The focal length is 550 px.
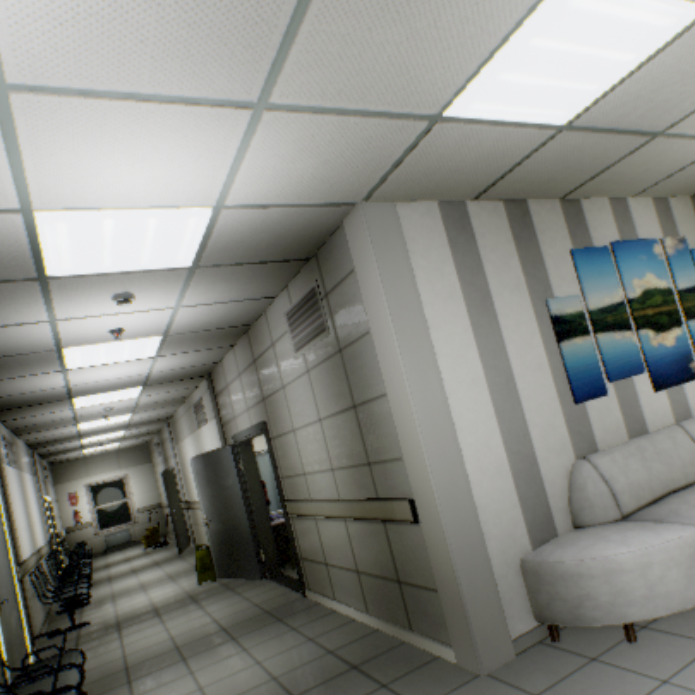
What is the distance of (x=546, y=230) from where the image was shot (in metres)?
4.67

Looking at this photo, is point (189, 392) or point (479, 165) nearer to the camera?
point (479, 165)

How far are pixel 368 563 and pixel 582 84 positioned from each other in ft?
13.1

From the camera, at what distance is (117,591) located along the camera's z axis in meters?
10.6

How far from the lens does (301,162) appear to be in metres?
3.21

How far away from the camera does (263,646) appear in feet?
17.0

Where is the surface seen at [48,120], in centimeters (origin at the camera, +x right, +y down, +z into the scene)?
(-122, -92, 244)

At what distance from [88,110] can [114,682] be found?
5.27 meters

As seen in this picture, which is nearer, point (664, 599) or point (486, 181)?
point (664, 599)

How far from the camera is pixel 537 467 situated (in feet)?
13.2

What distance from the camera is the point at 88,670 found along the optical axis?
598 cm

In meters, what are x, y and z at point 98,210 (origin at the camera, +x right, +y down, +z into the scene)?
(-1.38, -0.76, 3.27)

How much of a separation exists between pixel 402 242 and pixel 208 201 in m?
1.35

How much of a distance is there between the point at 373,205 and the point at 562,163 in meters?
1.46

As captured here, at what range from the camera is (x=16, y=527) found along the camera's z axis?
8165 mm

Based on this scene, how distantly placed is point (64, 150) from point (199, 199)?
0.84 m

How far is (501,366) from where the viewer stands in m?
4.12

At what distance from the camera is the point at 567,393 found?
4.32m

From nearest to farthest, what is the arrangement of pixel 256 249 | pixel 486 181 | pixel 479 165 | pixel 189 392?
pixel 479 165 → pixel 486 181 → pixel 256 249 → pixel 189 392

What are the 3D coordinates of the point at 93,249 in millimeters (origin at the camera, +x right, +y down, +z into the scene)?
(-1604, -612, 3713)

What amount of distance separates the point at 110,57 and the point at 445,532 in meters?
3.08

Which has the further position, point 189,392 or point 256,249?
point 189,392

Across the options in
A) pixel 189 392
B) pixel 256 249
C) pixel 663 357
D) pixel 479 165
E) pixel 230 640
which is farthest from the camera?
pixel 189 392
